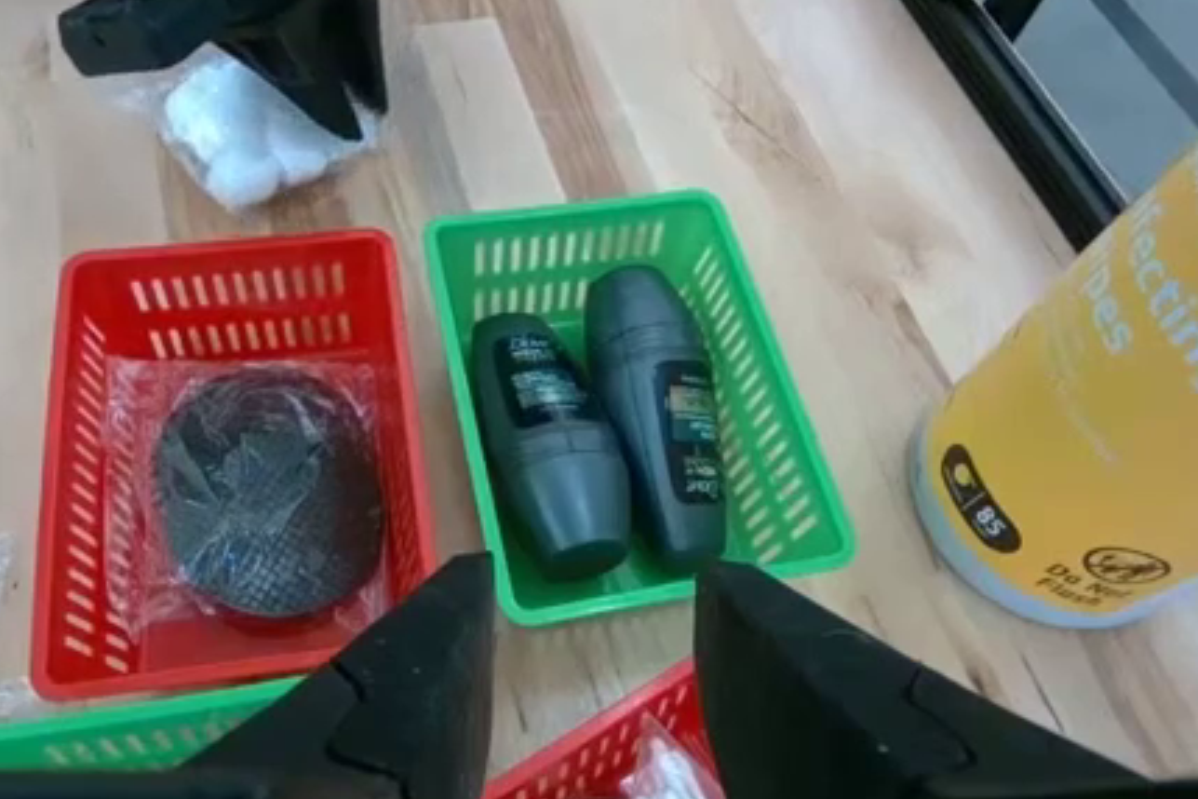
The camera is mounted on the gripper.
The flat black disc is approximately 3.0 in in width.
The camera sees the red basket at a depth of 9.8 in.
The direct distance between the flat black disc at (263, 495) and the white crinkly packet at (244, 132) works out to 6.6 in.
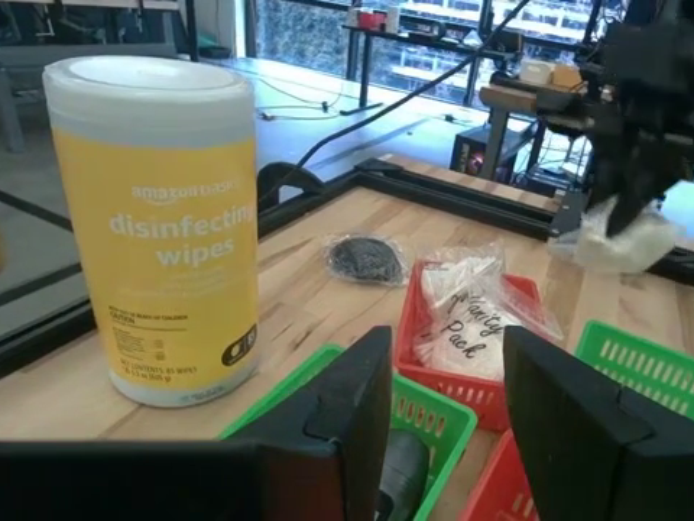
The camera sees the wipes tub at a depth of 10.0 in.
